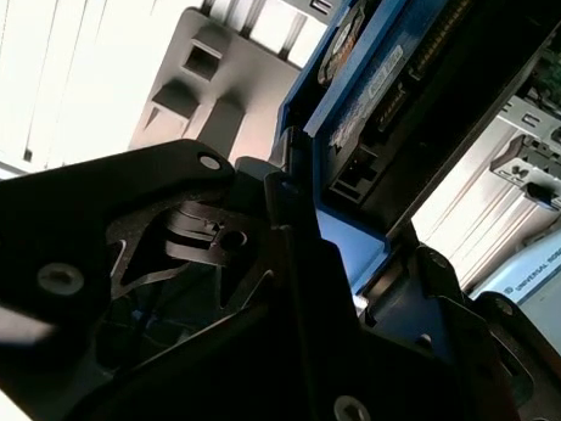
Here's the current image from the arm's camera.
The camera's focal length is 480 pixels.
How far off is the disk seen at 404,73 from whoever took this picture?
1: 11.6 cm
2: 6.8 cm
1
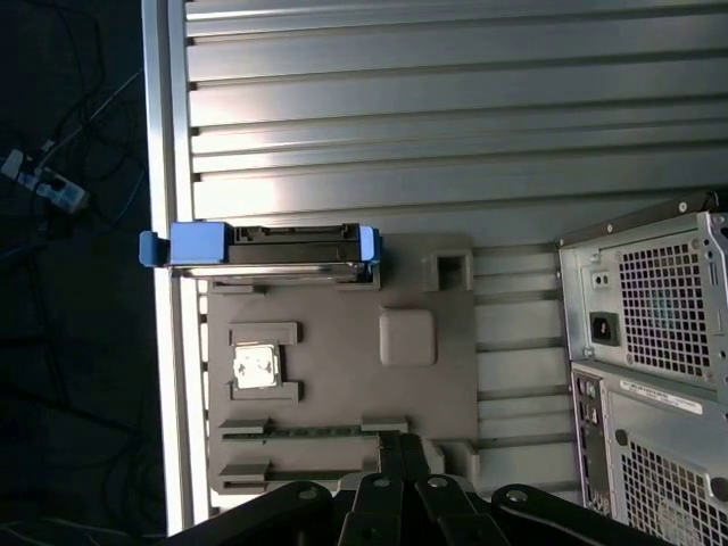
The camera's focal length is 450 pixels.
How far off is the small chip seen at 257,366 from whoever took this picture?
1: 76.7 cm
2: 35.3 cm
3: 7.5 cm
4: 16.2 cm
2
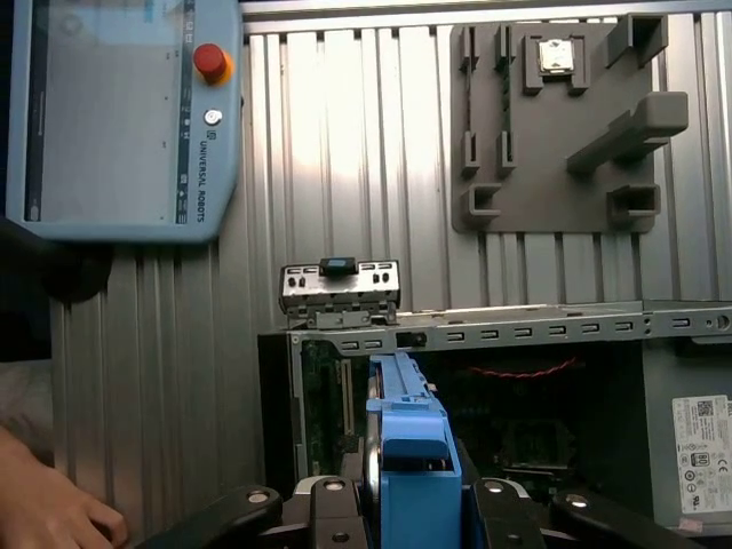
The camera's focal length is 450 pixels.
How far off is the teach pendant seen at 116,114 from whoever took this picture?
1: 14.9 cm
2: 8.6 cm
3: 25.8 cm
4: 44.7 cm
4
